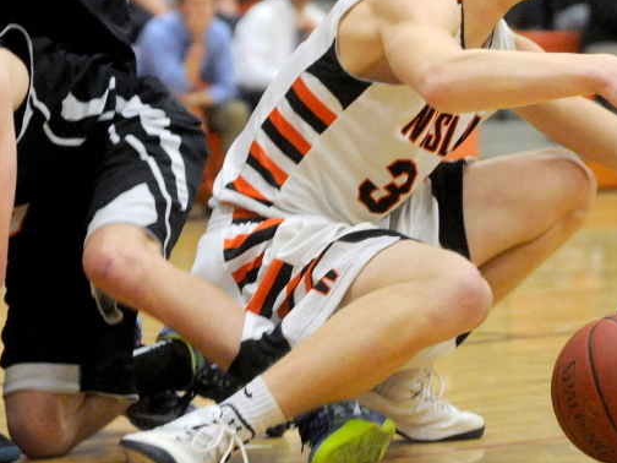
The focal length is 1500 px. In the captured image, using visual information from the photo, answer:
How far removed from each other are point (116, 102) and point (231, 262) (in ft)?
1.91

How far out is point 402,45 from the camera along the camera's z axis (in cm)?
327

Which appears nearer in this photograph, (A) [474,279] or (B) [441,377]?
(A) [474,279]

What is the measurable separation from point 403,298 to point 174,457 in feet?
1.97

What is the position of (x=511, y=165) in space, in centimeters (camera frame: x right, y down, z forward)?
(53, -17, 393)

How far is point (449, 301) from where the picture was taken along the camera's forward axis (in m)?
3.21

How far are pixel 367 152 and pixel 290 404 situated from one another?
2.53 ft

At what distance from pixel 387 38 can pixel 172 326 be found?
837mm

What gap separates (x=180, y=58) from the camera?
34.4 ft

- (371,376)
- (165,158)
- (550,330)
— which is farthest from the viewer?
(550,330)

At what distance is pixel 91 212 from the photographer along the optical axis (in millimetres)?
3670

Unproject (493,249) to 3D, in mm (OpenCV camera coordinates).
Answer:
(477, 45, 3879)

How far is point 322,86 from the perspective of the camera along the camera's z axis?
364 cm

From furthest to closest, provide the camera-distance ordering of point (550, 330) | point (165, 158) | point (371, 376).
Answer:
point (550, 330)
point (165, 158)
point (371, 376)

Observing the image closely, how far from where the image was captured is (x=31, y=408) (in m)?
3.71

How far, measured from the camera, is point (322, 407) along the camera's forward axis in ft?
11.0

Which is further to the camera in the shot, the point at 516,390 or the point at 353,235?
the point at 516,390

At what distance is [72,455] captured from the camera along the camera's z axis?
3733 mm

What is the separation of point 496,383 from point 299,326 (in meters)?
1.25

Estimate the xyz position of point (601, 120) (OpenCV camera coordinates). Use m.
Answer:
(0.73, -0.28, 3.77)

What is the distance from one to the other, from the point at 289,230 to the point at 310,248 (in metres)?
0.09

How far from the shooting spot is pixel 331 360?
3.17 metres
